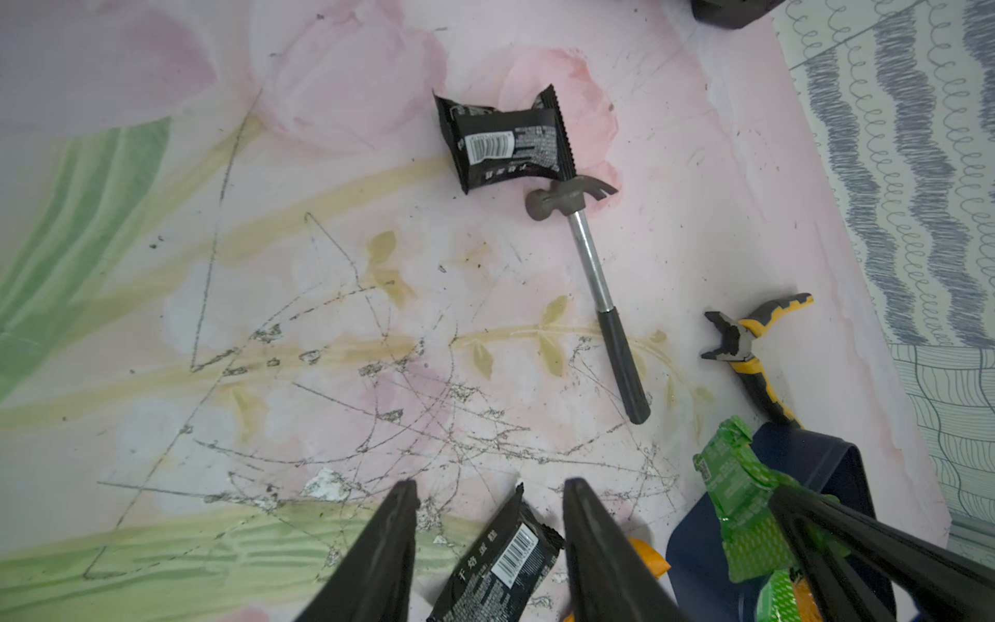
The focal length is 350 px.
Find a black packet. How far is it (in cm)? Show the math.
Position in the image: (506, 564)
Edges: (468, 548), (533, 590)
Span in pixels = sqrt((533 - 468)**2 + (590 - 548)**2) = 77 px
Actual span ~ 4.0 cm
Distance from the camera = focal length * actual span / span in pixels = 350 * 4.0 / 77 = 18.2 cm
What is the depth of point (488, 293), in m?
0.206
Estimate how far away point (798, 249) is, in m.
0.382
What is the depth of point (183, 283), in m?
0.143
